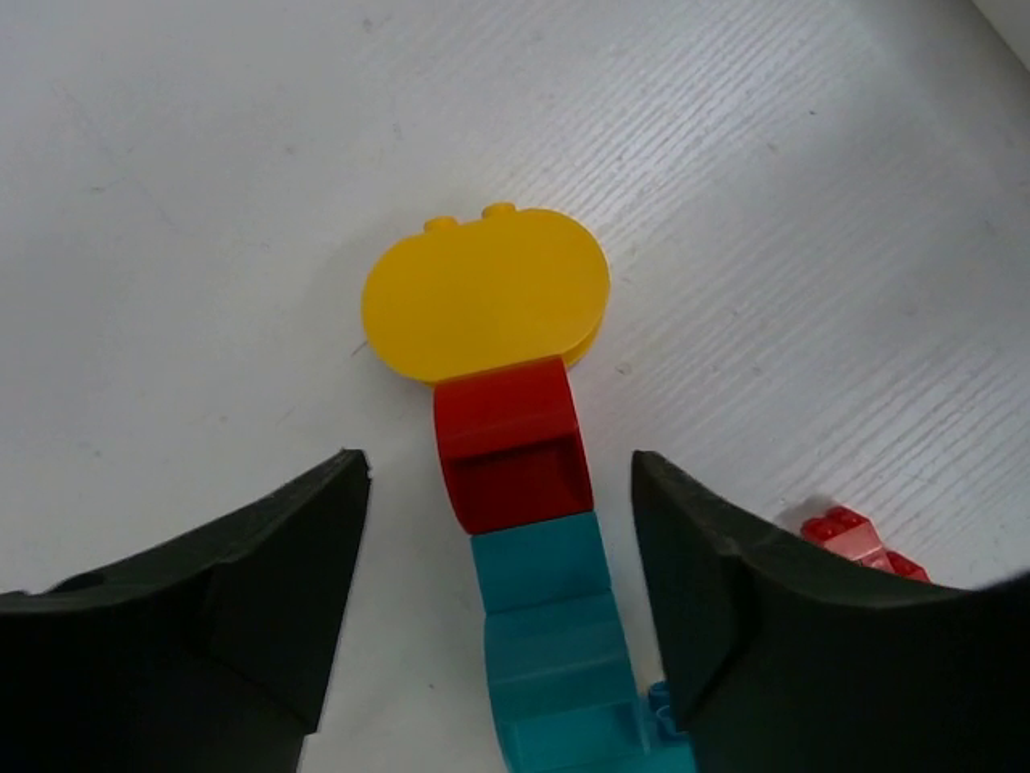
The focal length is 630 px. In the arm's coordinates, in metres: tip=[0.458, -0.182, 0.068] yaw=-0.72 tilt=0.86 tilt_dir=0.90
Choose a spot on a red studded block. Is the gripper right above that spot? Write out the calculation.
Red studded block: at (509, 443)
Spot straight below the gripper: (495, 464)
Error right in the image ~ 0.004 m
Error up in the image ~ 0.005 m
Image right, in the arm's axes = (cos(yaw), sin(yaw)) = (cos(-0.72), sin(-0.72)) = (0.752, -0.659)
Image up, in the arm's axes = (-sin(yaw), cos(yaw)) = (0.659, 0.752)
Move = error right * image right + error up * image up = 0.004 * (0.752, -0.659) + 0.005 * (0.659, 0.752) = (0.006, 0.001) m
Goal = tip + move = (0.458, -0.182) + (0.006, 0.001) = (0.464, -0.181) m
Distance to move = sqrt(0.006**2 + 0.001**2) = 0.006 m
Lined up (within 0.02 m)? 0.006 < 0.02, so yes
